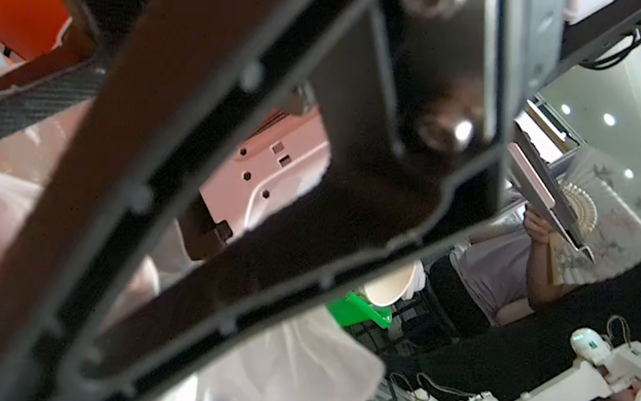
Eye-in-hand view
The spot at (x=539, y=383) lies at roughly 104.2 cm from the camera.
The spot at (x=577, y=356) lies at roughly 100.0 cm from the camera.
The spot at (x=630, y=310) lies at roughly 127.5 cm from the camera.
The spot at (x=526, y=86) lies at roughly 7.9 cm from the camera.
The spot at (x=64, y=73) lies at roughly 12.3 cm from the camera.
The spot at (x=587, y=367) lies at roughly 95.7 cm from the camera.
